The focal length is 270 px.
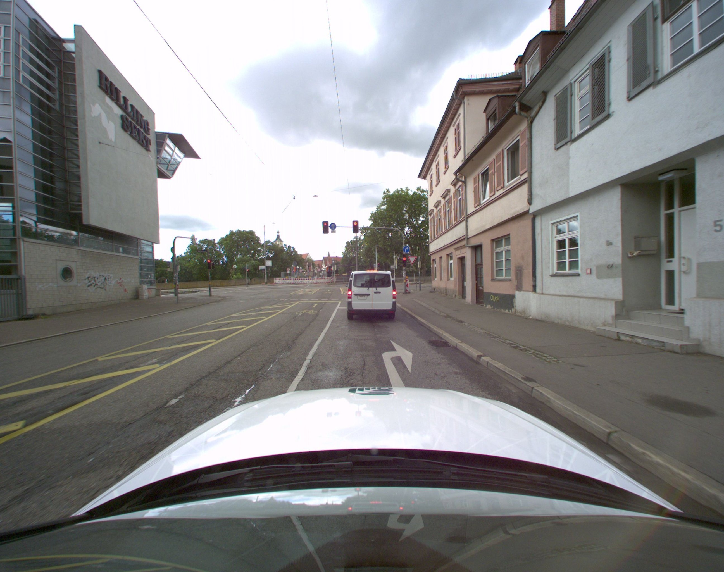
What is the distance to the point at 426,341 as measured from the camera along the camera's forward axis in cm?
697

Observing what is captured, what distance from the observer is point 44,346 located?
738cm

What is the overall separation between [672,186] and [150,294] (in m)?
31.0

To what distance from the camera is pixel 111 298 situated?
18.5 meters

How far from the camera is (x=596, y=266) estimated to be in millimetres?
6808

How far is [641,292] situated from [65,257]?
24517 millimetres

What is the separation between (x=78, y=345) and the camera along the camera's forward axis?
23.5ft

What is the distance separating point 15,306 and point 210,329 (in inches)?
454

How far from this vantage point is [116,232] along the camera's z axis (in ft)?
57.5

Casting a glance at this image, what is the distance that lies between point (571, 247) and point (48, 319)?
70.6 ft

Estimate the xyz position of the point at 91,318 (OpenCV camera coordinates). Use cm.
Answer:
(-1316, 162, 1294)

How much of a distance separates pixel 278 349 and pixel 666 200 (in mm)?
9502

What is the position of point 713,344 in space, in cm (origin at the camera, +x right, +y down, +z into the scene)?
(564, 96, 440)

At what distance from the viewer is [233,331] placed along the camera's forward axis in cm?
838

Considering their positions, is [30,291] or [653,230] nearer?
[653,230]

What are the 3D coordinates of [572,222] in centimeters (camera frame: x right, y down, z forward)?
(610, -181, 806)

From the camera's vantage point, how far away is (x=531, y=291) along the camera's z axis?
368 inches

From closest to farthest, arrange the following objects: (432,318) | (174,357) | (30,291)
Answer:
(174,357) < (432,318) < (30,291)

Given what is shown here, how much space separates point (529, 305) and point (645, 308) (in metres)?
3.41

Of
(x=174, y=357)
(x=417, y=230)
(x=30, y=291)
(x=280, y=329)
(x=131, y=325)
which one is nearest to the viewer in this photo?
(x=174, y=357)

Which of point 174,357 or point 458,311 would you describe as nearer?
point 174,357

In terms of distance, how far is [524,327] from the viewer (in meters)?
7.68

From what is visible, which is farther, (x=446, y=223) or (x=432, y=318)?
(x=446, y=223)
